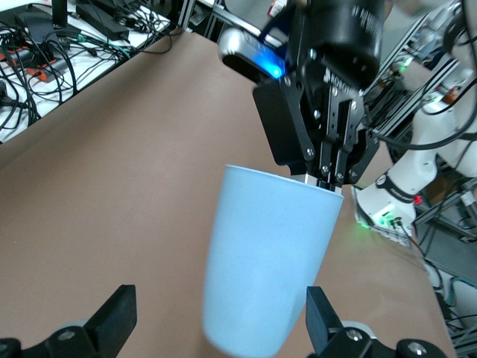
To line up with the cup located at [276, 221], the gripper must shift right.
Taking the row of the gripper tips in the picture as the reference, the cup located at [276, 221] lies above it.
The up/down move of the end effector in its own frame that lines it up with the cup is 0.04 meters up.
